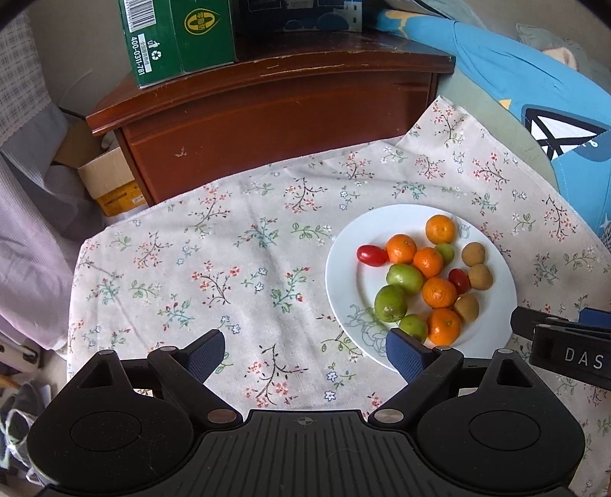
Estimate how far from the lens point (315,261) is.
11.7 inches
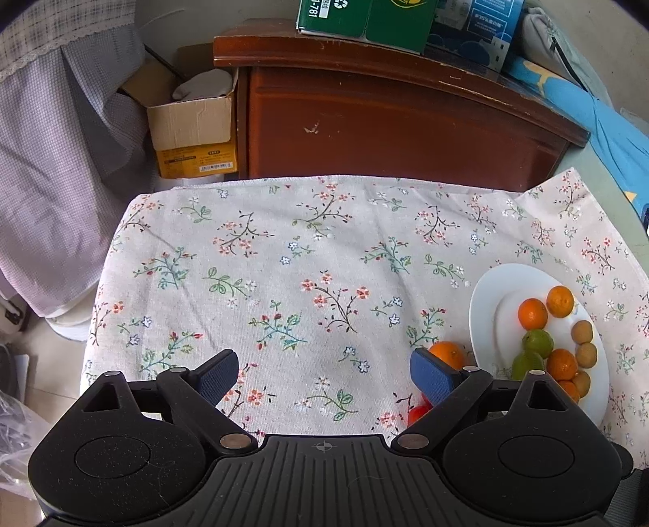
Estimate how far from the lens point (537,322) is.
9.2 inches
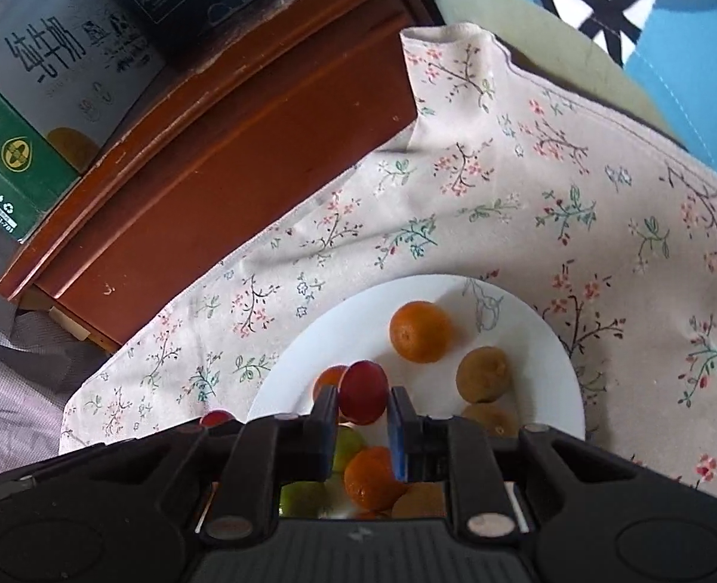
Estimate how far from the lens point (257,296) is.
14.2 inches
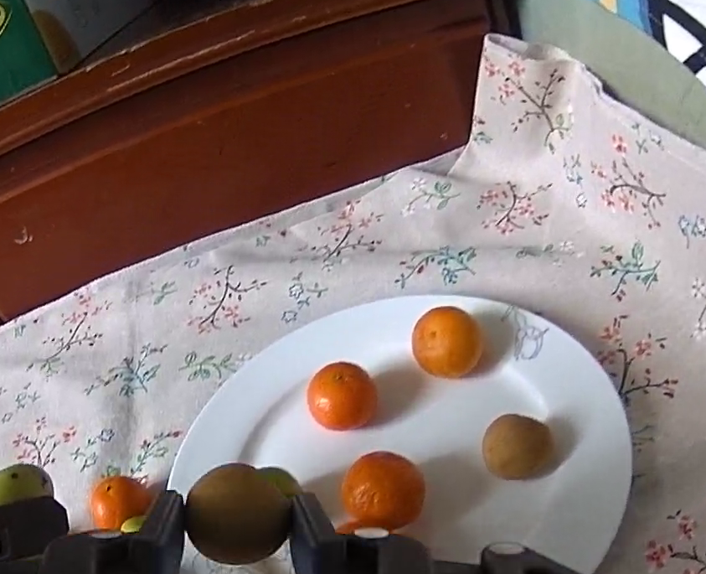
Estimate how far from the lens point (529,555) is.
3.4 inches
